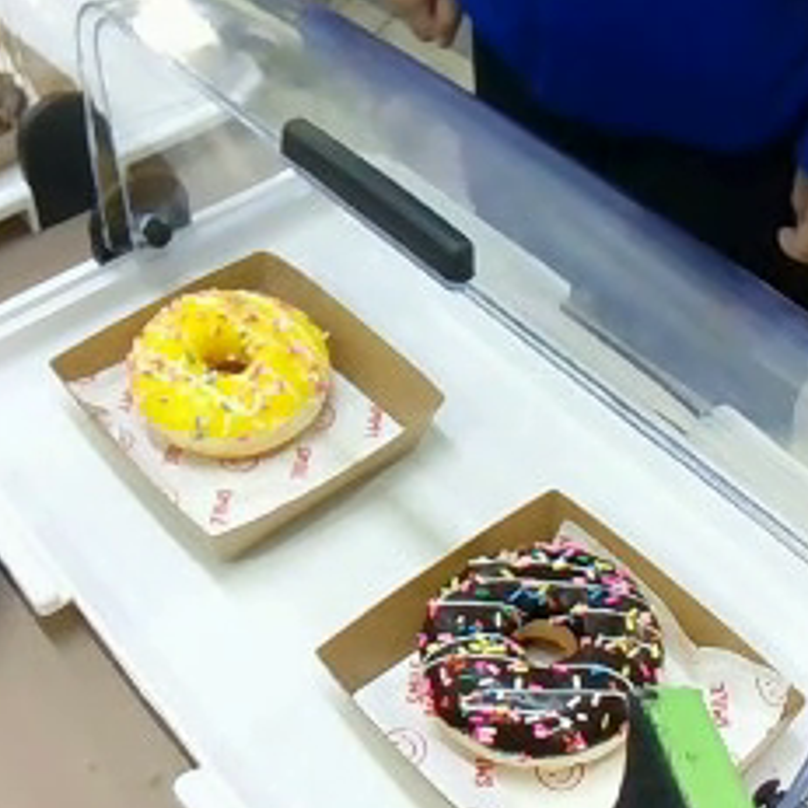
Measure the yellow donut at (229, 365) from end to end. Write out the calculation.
Physical span ~ 9.2 cm
Endpoints: (131, 374), (330, 374)
Span in pixels = 330 - 131 = 199 px
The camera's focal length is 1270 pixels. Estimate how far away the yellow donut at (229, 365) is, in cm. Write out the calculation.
Depth = focal length * physical span / span in pixels = 1270 * 9.2 / 199 = 58.7 cm
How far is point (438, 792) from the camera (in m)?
0.44
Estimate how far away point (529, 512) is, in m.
0.52
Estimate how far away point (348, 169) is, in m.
0.42
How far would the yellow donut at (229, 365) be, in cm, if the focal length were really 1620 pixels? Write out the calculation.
Depth = focal length * physical span / span in pixels = 1620 * 9.2 / 199 = 74.9 cm
